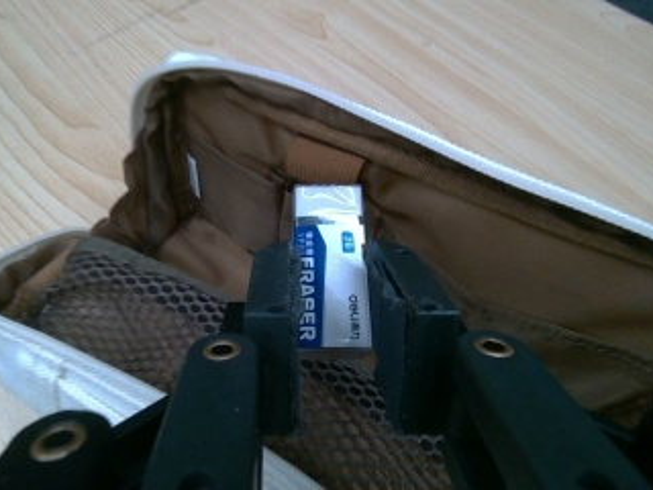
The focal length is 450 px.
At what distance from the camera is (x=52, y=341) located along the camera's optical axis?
4.18 inches

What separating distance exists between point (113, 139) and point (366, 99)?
15.3 cm

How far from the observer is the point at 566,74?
299 mm

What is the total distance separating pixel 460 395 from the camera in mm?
72

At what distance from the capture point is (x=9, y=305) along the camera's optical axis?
0.447 feet

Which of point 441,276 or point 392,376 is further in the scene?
point 441,276

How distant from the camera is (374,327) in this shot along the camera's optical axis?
0.306 feet

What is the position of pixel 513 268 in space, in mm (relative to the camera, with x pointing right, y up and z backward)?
(57, -7, -140)

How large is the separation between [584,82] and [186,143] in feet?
0.856

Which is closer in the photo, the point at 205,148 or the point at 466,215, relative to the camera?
the point at 466,215

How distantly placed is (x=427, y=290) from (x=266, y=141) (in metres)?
0.090

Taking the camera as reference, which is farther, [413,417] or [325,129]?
[325,129]

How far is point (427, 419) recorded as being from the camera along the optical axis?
0.258 feet

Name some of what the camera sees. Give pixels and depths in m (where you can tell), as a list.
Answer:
- mesh pocket (139, 307)
- white eraser (329, 272): 0.108 m

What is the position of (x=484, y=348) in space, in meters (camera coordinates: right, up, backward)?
(0.025, -0.016, -0.072)

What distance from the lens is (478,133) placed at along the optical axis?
0.887 feet

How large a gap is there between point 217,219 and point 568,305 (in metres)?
0.141

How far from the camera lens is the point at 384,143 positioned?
13.2 cm
